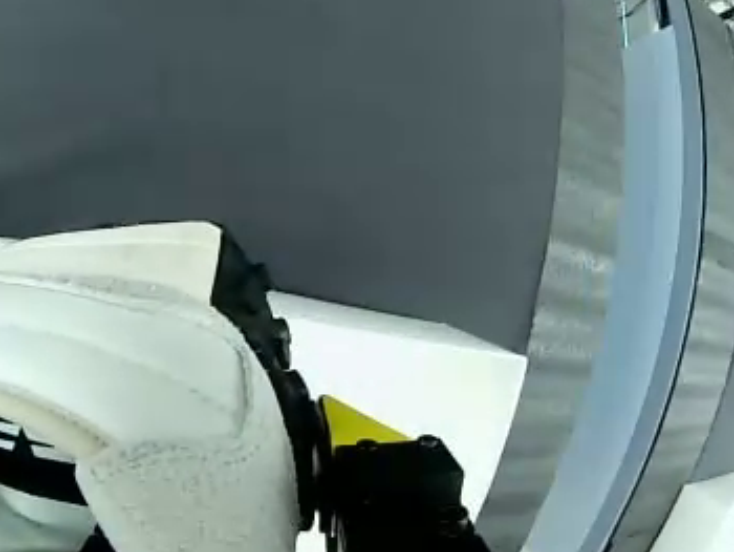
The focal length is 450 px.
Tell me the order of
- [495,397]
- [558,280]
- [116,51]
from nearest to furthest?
[495,397], [116,51], [558,280]

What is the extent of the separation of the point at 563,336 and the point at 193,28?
1.720 feet

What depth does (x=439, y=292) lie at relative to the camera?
0.437 meters

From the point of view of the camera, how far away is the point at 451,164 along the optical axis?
17.04 inches

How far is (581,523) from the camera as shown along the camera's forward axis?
2.092ft

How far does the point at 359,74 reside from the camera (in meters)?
0.399

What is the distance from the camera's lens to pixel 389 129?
1.348 ft

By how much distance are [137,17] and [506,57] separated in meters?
0.402

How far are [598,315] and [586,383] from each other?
3.40 inches

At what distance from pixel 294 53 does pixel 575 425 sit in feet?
1.821

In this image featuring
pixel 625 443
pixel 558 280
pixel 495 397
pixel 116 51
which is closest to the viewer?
pixel 495 397

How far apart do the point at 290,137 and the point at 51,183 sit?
0.230 meters

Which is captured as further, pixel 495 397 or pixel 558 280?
pixel 558 280

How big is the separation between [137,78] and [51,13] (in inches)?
5.30

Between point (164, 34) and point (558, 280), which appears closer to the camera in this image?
point (164, 34)

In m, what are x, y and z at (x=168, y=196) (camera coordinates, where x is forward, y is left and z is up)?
(0.357, 0.173, 0.069)

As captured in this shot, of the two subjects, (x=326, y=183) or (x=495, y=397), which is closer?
(x=495, y=397)

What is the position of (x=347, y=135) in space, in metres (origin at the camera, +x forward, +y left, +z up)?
(0.400, 0.016, 0.131)

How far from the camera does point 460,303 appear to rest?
44.5 centimetres

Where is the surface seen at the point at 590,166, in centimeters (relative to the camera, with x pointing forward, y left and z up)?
(49.3, -28.5, 12.5)

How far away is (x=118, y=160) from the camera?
1.116ft

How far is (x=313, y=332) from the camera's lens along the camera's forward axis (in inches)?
10.23

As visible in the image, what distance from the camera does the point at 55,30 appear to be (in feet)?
1.003
